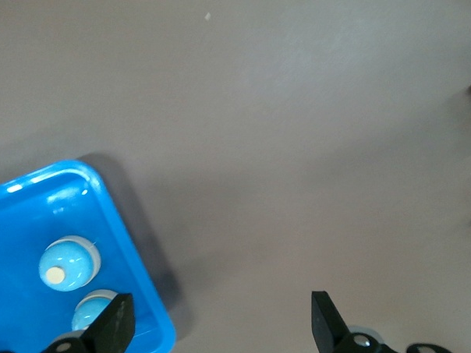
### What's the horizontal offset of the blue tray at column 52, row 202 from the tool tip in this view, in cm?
left 21.5 cm

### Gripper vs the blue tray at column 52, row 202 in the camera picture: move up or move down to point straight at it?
up

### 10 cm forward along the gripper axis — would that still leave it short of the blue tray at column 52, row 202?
yes

